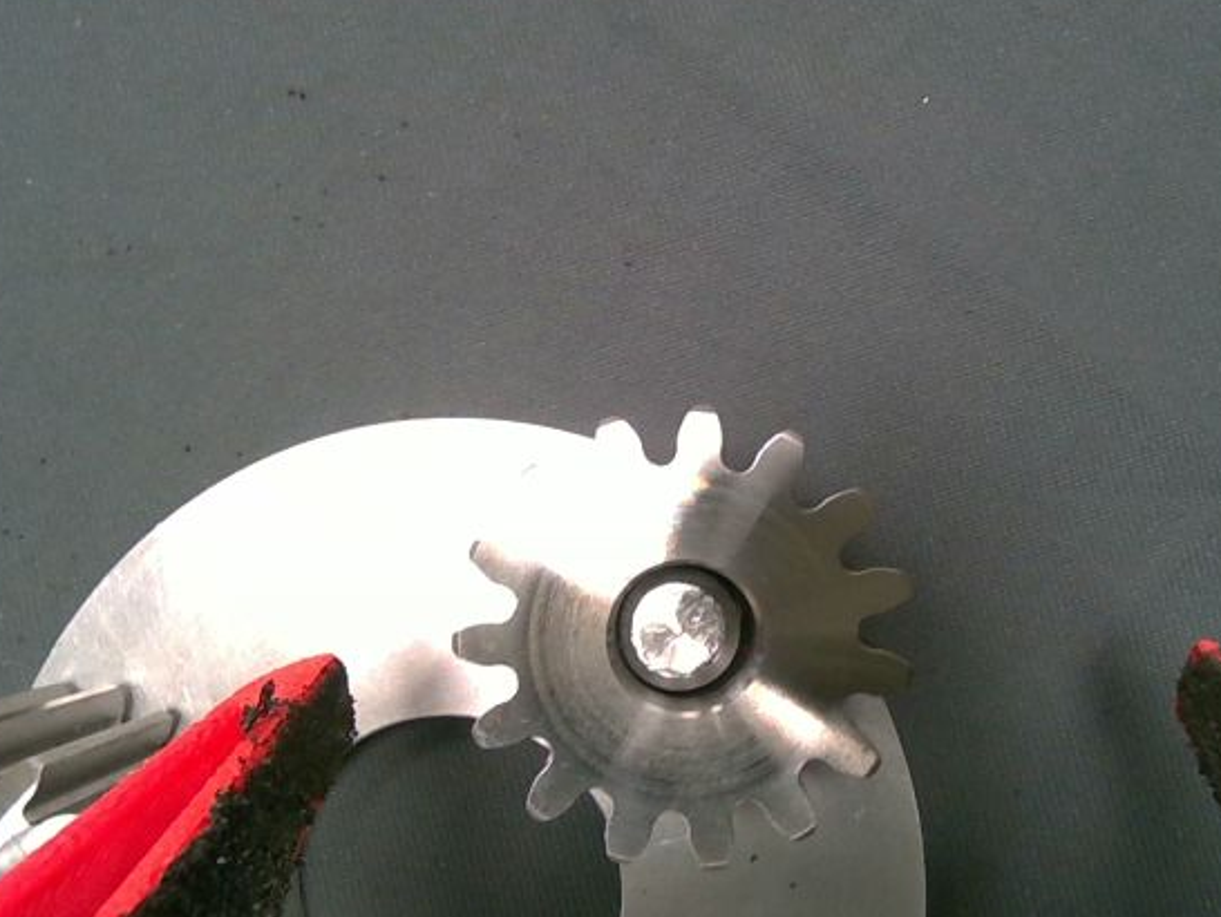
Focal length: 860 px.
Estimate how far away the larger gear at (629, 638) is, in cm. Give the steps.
Real size ≈ 4.4 cm
Edge pixels: (457, 638), (859, 638)
Size in pixels = 859 − 457 = 402 px
Distance = focal length × real size / size in pixels = 860 × 4.4 / 402 = 9.4 cm
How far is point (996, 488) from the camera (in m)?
0.132
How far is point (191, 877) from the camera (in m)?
0.067
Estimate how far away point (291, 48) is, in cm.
13.5
